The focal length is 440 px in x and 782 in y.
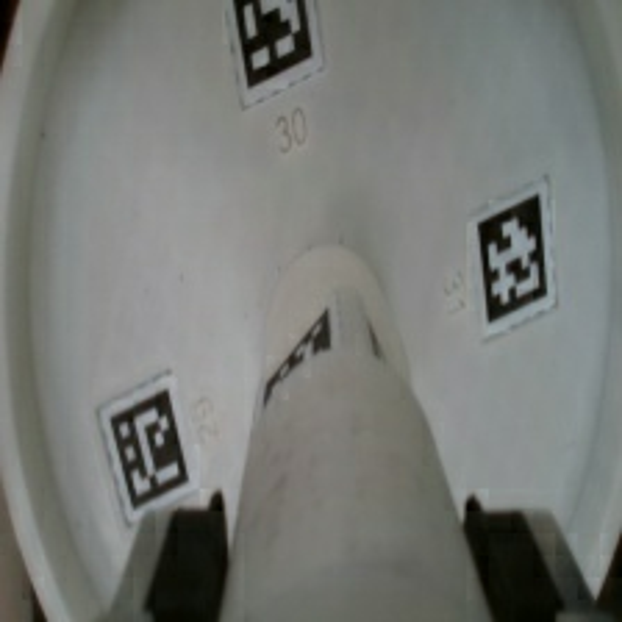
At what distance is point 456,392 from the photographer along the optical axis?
0.147 m

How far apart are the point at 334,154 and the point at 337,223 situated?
12 mm

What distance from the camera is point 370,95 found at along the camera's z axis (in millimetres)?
131

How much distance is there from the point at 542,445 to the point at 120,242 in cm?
14.3

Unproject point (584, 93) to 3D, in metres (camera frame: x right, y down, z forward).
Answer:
(0.081, -0.036, 0.132)

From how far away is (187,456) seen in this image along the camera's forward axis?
147 millimetres

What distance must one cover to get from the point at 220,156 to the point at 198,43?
19mm

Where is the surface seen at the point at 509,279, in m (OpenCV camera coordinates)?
(0.062, -0.005, 0.141)

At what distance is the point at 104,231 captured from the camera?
5.27 inches

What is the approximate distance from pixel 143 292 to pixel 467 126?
10.4cm

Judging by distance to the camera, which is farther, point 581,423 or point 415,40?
point 581,423

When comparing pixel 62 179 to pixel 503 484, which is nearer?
pixel 62 179

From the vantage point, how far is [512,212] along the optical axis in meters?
0.138

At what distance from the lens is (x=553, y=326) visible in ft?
0.474

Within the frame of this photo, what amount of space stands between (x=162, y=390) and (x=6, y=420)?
0.142ft

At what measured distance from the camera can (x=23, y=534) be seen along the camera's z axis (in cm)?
13.4

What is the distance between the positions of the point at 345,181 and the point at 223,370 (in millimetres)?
52

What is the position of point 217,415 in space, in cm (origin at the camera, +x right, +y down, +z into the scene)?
(-3.2, 2.0, 14.5)

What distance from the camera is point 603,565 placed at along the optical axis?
0.471 feet

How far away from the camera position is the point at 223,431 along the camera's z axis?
0.479ft
